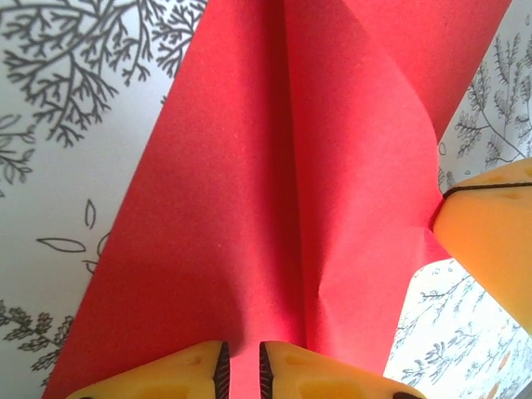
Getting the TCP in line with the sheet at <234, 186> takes 0 cm left and 4 cm up.
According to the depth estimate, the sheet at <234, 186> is 8 cm from the camera.
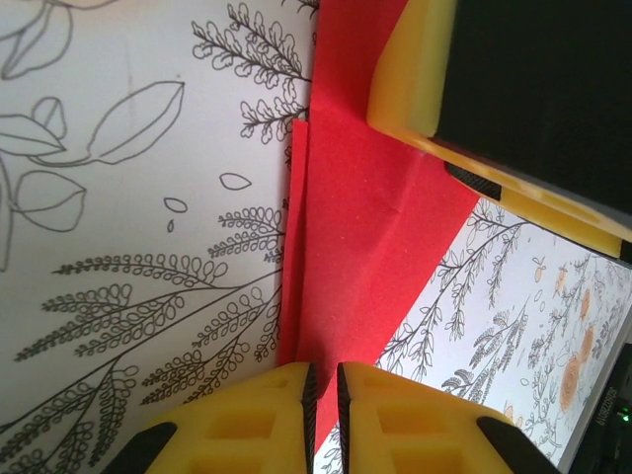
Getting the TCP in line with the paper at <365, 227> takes 1 cm right and 3 cm up.
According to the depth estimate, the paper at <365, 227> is 10 cm from the camera.
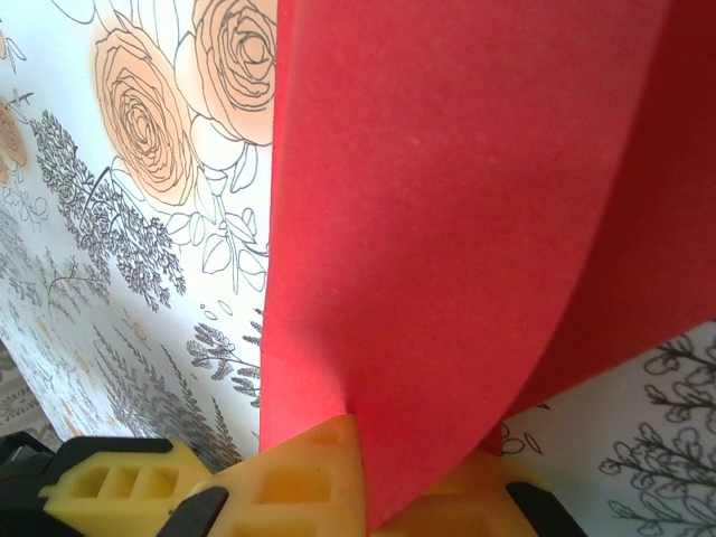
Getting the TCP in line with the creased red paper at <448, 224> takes 1 cm right and 5 cm up.
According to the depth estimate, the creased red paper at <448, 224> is 5 cm from the camera.
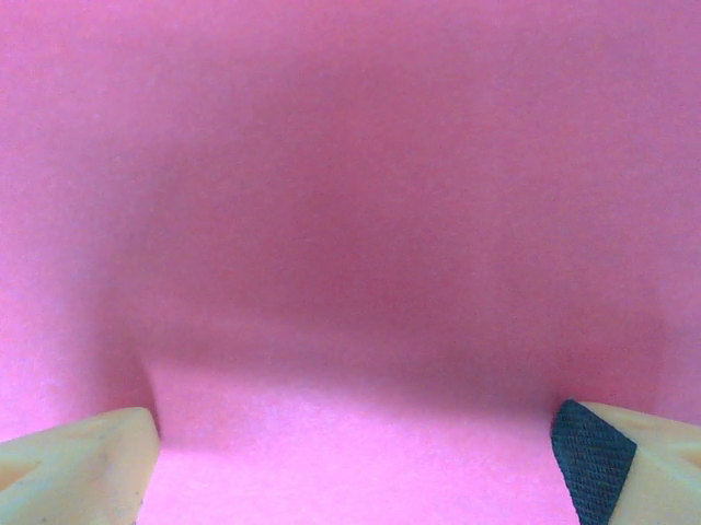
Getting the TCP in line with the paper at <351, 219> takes 0 cm left and 4 cm up.
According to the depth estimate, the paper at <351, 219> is 8 cm from the camera.
